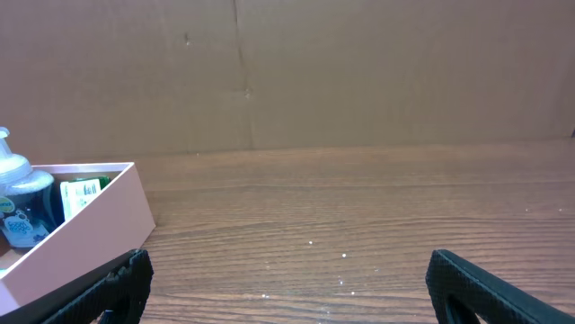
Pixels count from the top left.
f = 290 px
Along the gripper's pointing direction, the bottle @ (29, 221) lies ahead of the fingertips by 21.5 cm.
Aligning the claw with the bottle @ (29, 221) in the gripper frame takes 31.3 cm left and 14.2 cm down.
